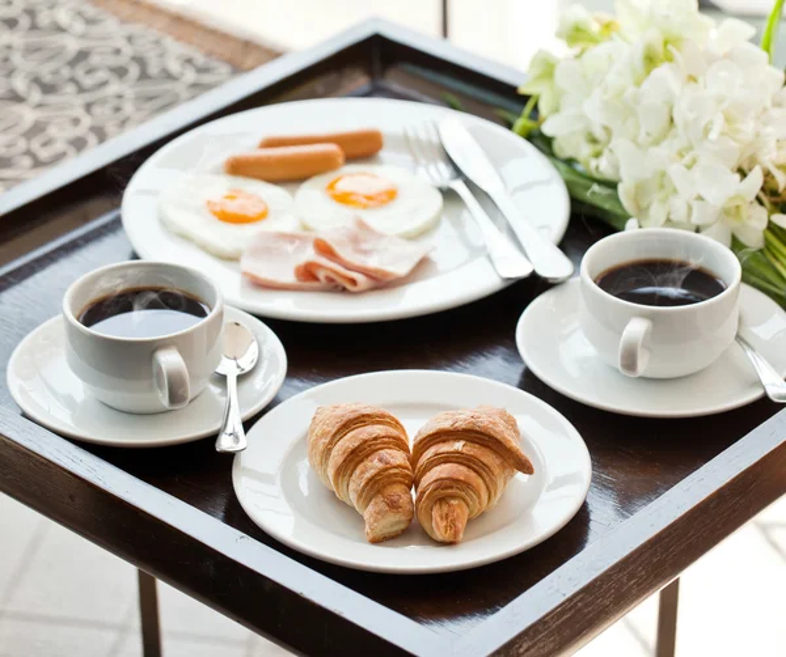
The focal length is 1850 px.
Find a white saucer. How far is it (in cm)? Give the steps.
Location: (413, 402)
Opposite edges: (232, 478), (591, 473)
Apparent span = √((591 − 232)² + (478 − 473)²) = 359 px
Physical span ≈ 17.8 cm
Depth = focal length × physical span ÷ apparent span = 1850 × 17.8 ÷ 359 = 91.7 cm
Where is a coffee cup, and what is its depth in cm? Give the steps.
Location: (148, 342)
Opposite edges: (66, 329), (220, 340)
Apparent span = √((220 − 66)² + (340 − 329)²) = 154 px
Physical span ≈ 8.0 cm
Depth = focal length × physical span ÷ apparent span = 1850 × 8.0 ÷ 154 = 96.1 cm
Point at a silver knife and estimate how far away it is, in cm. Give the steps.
Location: (503, 200)
Opposite edges: (442, 121), (563, 279)
Apparent span = √((563 − 442)² + (279 − 121)²) = 199 px
Physical span ≈ 12.6 cm
Depth = focal length × physical span ÷ apparent span = 1850 × 12.6 ÷ 199 = 117.1 cm
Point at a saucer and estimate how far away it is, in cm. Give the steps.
Location: (123, 428)
Opposite edges: (11, 394), (280, 386)
Apparent span = √((280 − 11)² + (394 − 386)²) = 269 px
Physical span ≈ 14.2 cm
Depth = focal length × physical span ÷ apparent span = 1850 × 14.2 ÷ 269 = 97.7 cm
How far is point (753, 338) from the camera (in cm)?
101.3
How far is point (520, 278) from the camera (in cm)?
106.8
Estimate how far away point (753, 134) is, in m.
1.072
